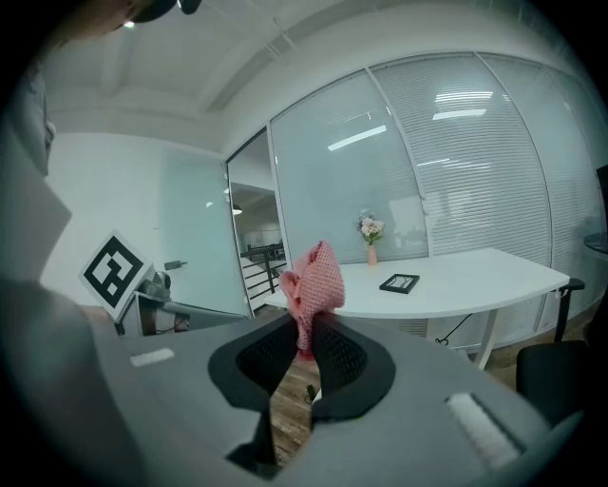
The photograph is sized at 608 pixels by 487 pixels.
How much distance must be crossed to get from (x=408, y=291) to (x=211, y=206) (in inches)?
81.13

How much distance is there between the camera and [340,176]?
97.8 centimetres

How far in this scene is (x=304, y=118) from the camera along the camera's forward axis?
1.073 metres

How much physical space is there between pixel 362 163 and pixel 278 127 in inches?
38.71

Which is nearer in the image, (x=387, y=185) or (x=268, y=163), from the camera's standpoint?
(x=387, y=185)

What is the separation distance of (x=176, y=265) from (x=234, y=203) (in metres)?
1.126

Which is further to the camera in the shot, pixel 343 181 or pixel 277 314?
pixel 343 181

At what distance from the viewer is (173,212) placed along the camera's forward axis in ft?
4.133

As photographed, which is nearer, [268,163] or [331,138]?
[331,138]

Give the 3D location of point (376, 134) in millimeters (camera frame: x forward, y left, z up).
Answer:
(793, -491, 731)

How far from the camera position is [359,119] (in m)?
0.831

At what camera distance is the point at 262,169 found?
65.37 inches

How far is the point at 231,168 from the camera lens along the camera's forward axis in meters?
1.844

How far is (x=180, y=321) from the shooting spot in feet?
0.333

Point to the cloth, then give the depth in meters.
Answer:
(313, 284), 0.101 meters

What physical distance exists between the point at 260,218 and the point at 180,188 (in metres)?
1.103

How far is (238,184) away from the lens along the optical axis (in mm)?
1892

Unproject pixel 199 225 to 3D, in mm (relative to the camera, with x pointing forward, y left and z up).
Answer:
(1481, 1268, 178)
